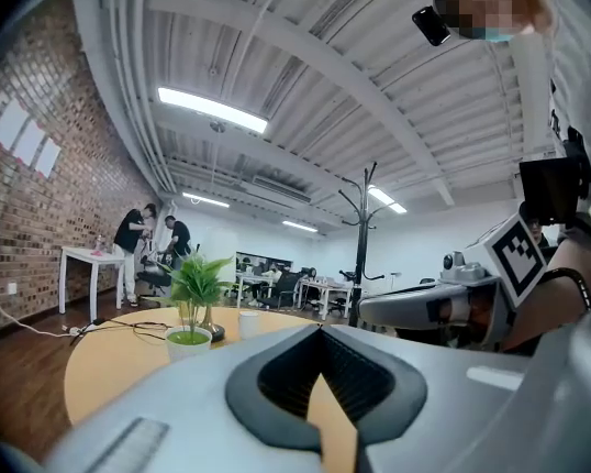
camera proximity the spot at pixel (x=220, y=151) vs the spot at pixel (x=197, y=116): The spot at pixel (x=197, y=116)
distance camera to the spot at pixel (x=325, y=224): 17.6 ft
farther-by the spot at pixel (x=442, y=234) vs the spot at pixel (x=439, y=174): 2.1 ft
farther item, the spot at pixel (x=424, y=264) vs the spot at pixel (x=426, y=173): The spot at pixel (x=424, y=264)
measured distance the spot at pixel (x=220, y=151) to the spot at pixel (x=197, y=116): 3.1 ft
